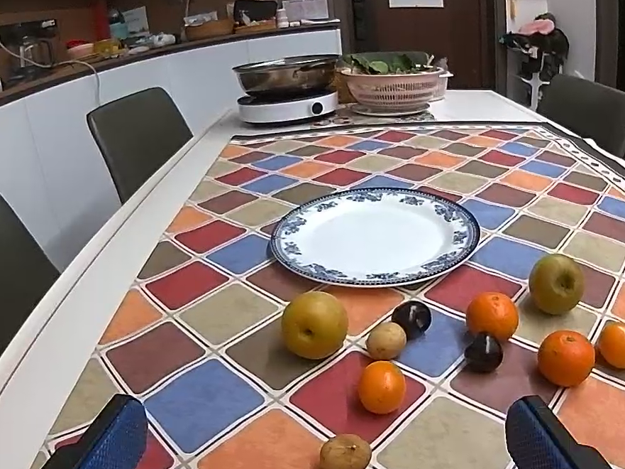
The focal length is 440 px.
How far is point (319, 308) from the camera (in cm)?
30.0
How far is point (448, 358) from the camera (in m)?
0.306
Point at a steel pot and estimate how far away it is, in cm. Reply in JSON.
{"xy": [301, 72], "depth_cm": 90.3}
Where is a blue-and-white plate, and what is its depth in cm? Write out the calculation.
Location: (352, 236)
Edge pixels: (272, 237), (479, 237)
Size in the image = 479 - 272 = 207 px
True size ~ 21.7 cm
Distance = focal length * true size / size in the image = 440 * 21.7 / 207 = 46.1 cm
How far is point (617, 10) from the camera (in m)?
1.439
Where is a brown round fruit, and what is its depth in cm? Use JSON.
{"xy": [345, 454], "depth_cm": 22.1}
